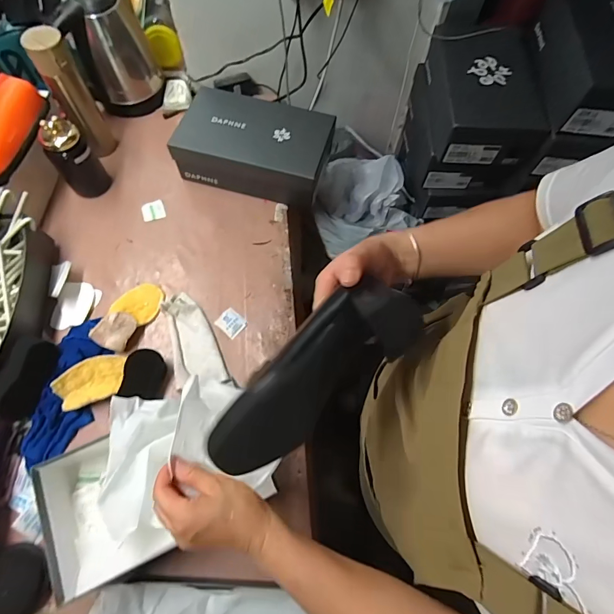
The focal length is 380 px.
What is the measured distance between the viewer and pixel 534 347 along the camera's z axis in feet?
0.838

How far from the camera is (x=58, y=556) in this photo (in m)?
0.512

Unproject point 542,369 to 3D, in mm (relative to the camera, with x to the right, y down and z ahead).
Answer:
(152, 40, 245)

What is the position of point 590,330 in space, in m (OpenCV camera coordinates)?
(0.166, 0.013, 0.222)

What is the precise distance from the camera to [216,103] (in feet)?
2.544

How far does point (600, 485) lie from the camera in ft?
0.645

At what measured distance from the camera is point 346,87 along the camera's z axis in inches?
37.72

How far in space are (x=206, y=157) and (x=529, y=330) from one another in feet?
2.218

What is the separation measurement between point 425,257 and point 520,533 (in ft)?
0.938

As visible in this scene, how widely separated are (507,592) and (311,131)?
2.492ft

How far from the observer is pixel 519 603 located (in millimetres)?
219

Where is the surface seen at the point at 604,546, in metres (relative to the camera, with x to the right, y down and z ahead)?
(0.145, 0.117, 0.186)

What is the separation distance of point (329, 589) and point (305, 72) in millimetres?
946

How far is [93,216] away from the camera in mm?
775

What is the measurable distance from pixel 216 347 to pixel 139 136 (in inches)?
21.93

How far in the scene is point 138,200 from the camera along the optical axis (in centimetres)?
80.3

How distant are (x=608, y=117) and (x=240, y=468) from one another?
2.669 ft

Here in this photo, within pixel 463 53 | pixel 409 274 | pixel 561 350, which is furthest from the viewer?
pixel 463 53

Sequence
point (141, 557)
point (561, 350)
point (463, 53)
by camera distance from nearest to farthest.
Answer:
point (561, 350), point (141, 557), point (463, 53)

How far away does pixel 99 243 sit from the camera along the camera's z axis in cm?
76.6

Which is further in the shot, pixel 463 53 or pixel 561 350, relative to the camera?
pixel 463 53

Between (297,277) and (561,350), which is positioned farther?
(297,277)

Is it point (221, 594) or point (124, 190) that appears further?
point (124, 190)
